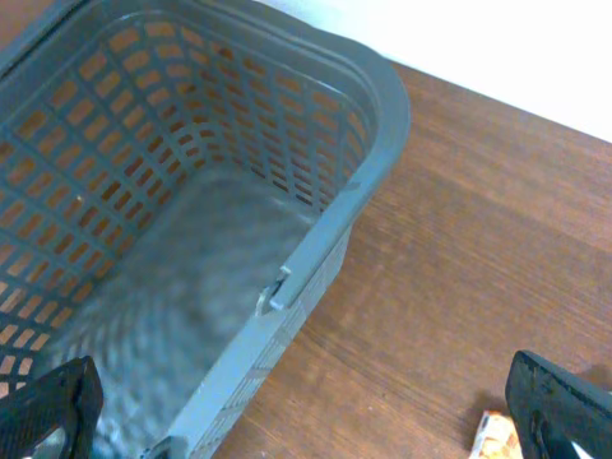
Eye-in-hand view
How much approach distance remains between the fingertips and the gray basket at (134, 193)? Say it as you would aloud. Thirty-seven centimetres
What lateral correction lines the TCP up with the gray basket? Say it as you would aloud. Twenty centimetres to the left
